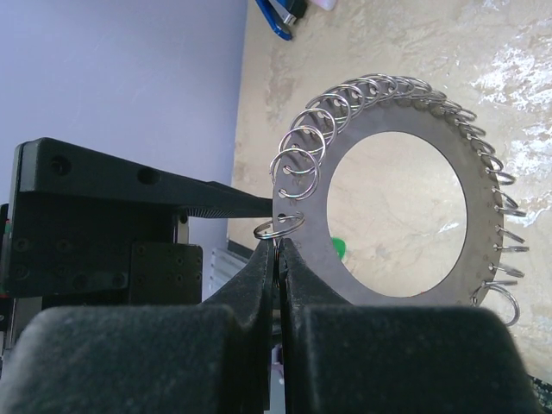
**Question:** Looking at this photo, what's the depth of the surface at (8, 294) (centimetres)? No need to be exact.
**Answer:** Estimated at 12 centimetres.

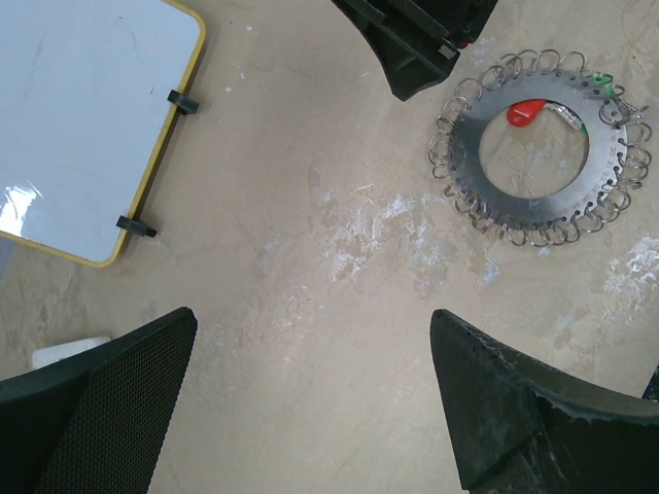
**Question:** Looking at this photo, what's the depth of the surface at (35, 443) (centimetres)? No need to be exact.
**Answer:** Estimated at 7 centimetres.

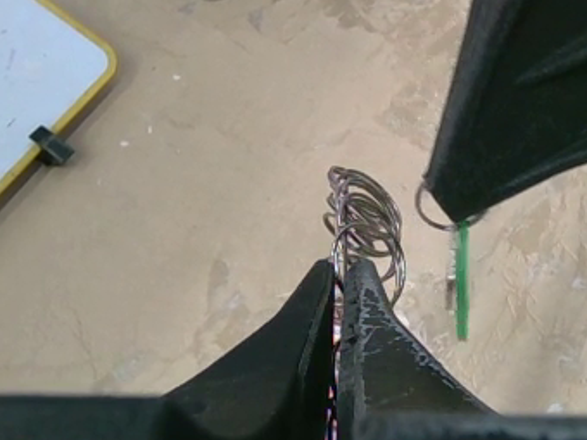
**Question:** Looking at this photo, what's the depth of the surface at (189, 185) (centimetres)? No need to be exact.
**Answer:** Estimated at 50 centimetres.

